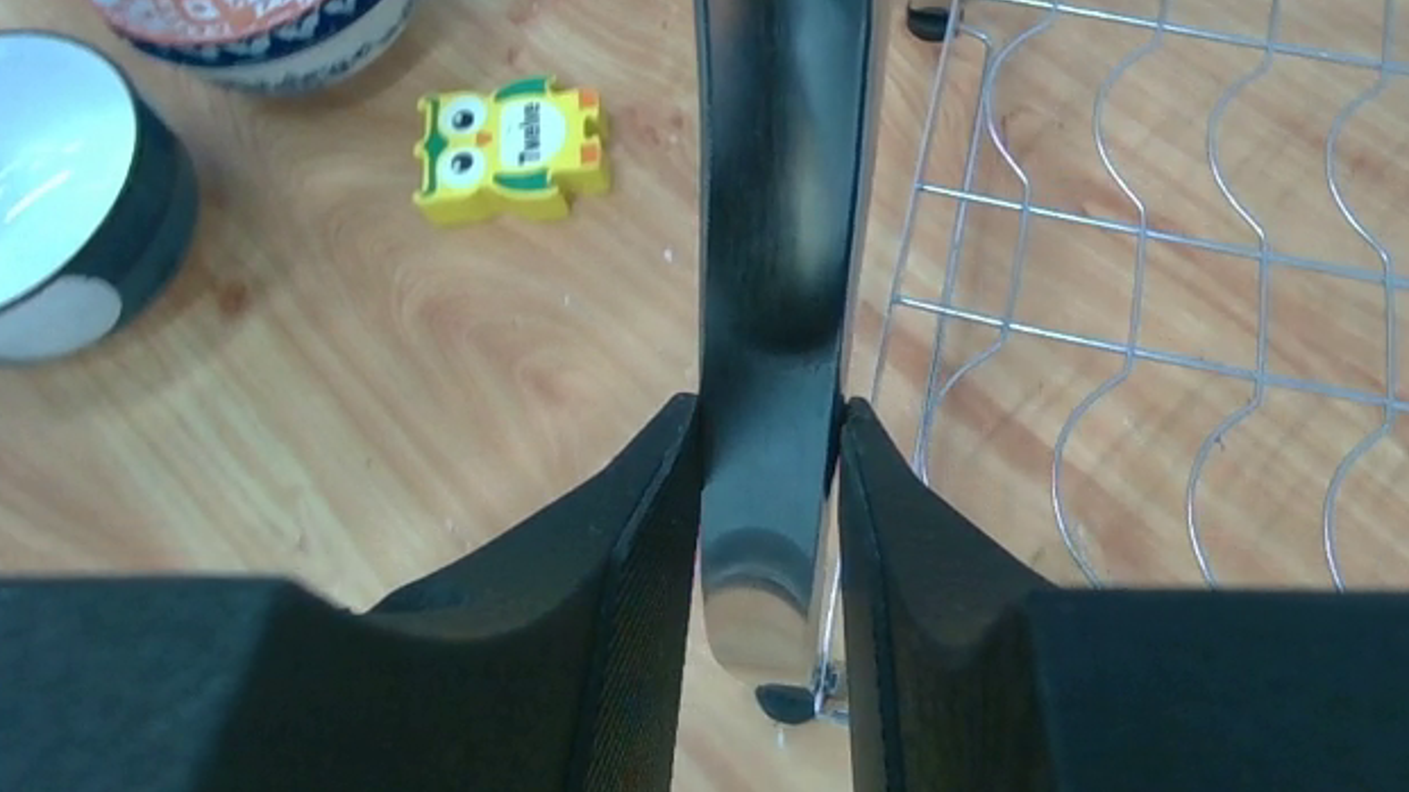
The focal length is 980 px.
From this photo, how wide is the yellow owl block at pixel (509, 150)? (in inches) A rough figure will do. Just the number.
3
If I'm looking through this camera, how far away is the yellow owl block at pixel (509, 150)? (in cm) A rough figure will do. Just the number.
36
